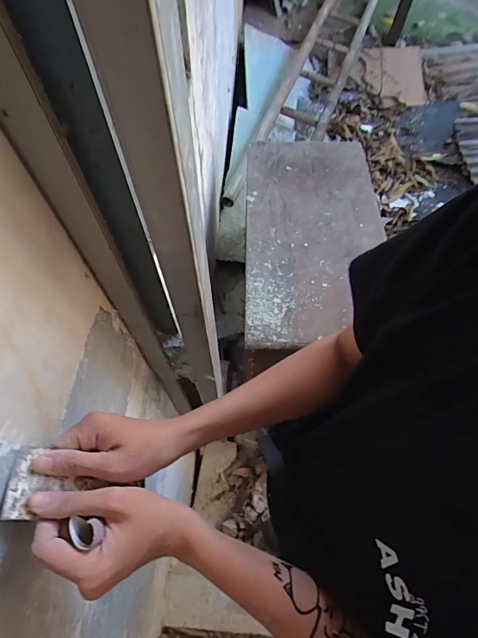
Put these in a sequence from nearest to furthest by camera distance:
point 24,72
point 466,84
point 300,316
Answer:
point 24,72 → point 300,316 → point 466,84

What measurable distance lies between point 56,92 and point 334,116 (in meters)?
2.210

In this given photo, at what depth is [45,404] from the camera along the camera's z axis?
1.025ft

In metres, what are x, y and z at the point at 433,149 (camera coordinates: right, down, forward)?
(1.074, -0.933, 2.042)

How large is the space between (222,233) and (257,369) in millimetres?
828

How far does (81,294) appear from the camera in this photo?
1.197ft

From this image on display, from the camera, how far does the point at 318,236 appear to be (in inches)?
44.52

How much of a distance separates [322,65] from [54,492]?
2784 millimetres

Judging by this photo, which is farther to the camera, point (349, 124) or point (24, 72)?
point (349, 124)

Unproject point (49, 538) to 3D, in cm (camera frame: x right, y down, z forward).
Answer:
(-13.1, 15.2, 25.6)

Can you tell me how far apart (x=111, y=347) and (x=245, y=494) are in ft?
3.473

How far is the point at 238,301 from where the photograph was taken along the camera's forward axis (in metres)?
1.632

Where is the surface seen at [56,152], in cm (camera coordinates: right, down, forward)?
(-12.2, -11.2, 24.8)

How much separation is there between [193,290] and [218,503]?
1111 millimetres

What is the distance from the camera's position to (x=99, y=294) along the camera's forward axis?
15.93 inches

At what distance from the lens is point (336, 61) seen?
2369mm

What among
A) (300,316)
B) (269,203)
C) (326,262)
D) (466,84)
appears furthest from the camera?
(466,84)

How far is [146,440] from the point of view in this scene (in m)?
0.307

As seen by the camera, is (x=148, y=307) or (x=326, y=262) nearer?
(x=148, y=307)

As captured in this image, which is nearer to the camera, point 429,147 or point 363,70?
point 429,147

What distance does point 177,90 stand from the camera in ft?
0.785

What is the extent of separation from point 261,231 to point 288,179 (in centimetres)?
27.1

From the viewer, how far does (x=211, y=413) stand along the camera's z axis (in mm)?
345
